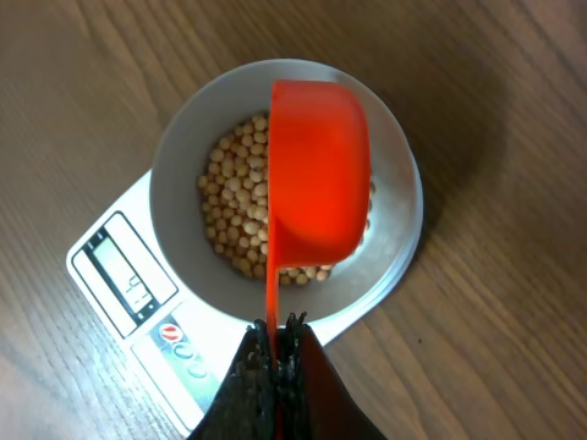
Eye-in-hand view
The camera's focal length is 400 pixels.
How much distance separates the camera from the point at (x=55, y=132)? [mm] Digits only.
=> 286
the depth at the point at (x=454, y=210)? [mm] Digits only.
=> 245
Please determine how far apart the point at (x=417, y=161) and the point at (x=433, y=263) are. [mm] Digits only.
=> 63
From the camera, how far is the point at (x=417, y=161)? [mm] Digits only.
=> 249
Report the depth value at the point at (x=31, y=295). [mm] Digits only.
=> 282
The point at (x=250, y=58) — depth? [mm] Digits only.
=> 267
